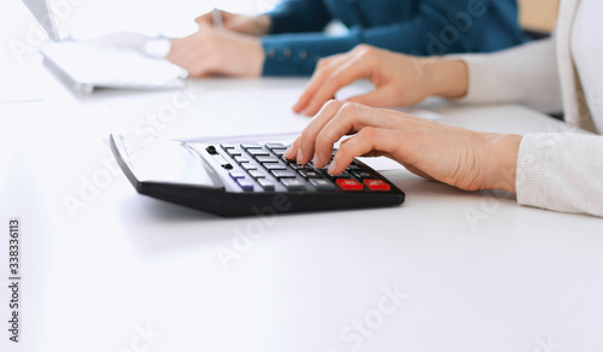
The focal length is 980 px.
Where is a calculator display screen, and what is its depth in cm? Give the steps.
Pixel: (169, 164)
Edge pixels: (127, 152), (218, 180)
Size in the image = √((218 - 127)² + (180 - 152)²) = 95 px
Actual size ≈ 6.2 cm
Distance from the camera = focal length × actual size / size in the image = 980 × 6.2 / 95 = 64.0 cm
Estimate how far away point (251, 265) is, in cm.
55.2
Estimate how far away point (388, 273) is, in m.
0.55
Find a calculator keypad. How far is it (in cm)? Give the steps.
Pixel: (294, 174)
Edge pixels: (212, 147), (391, 188)
Size in the image = √((391 - 212)² + (188 - 147)²) = 184 px
Actual size ≈ 12.1 cm
Distance from the camera = focal length × actual size / size in the image = 980 × 12.1 / 184 = 64.4 cm
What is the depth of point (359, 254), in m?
0.57
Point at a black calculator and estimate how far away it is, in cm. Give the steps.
Pixel: (245, 179)
Edge pixels: (117, 162), (402, 198)
Size in the image = √((402 - 117)² + (198 - 162)²) = 287 px
Actual size ≈ 18.4 cm
Distance from the camera = focal length × actual size / size in the image = 980 × 18.4 / 287 = 62.8 cm
